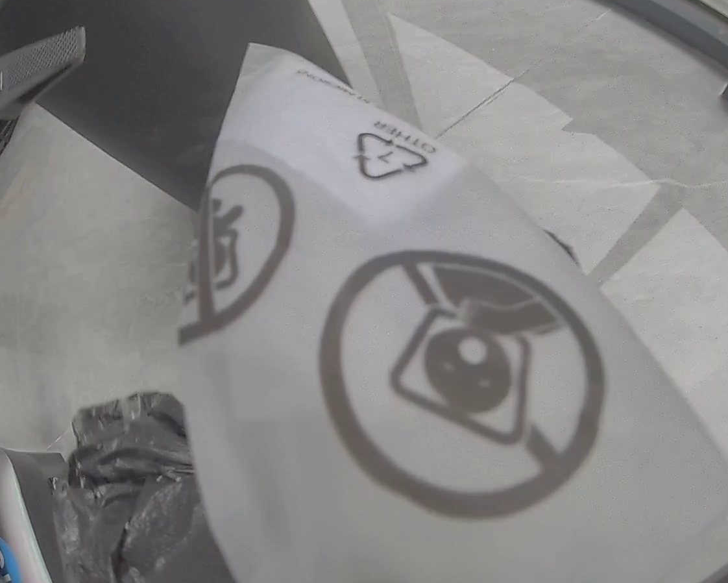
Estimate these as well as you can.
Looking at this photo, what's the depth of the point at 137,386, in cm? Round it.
53
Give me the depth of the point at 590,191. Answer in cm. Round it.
37
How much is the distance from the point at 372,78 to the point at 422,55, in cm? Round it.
10
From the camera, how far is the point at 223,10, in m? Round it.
0.20
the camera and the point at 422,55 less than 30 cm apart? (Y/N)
N.
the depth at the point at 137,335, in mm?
559
